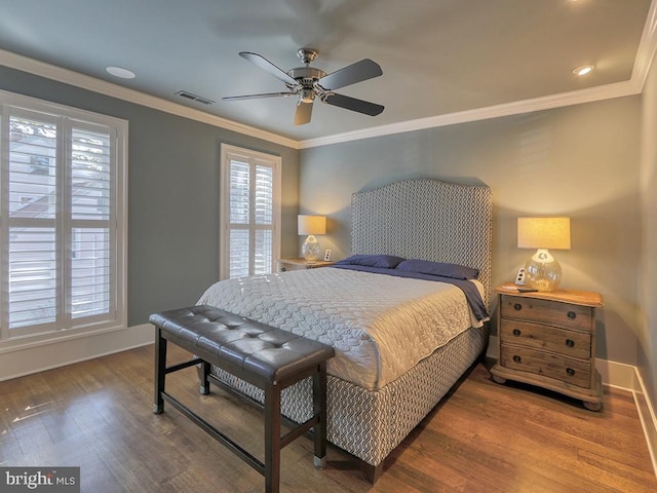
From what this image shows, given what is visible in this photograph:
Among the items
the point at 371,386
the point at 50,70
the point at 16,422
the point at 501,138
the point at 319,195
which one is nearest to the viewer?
the point at 371,386

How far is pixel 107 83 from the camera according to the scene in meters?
3.11

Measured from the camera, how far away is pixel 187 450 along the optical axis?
190 centimetres

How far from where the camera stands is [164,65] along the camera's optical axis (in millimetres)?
2701

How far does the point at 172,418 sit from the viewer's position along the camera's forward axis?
2.21 meters

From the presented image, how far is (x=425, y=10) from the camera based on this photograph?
1.92 m

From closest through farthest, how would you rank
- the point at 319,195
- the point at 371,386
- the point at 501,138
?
1. the point at 371,386
2. the point at 501,138
3. the point at 319,195

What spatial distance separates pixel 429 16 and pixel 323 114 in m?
1.95

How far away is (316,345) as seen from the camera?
1.75 metres

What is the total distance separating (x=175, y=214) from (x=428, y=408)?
3256mm

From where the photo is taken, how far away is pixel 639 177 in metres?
2.73

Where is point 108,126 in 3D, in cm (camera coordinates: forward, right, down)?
(318, -216, -117)

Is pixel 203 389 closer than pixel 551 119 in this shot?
Yes

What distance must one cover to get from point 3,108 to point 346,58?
277 cm

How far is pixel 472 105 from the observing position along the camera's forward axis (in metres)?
3.35

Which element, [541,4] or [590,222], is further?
[590,222]

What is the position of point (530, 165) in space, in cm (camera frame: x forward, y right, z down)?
(323, 201, -80)

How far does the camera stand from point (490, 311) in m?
3.46

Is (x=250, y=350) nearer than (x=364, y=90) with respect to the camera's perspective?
Yes

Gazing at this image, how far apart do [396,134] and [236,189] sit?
7.30 ft

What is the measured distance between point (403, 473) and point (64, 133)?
148 inches

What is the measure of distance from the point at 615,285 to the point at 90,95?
5096 millimetres

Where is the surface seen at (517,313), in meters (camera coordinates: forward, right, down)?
(2.80, 1.63, 0.58)
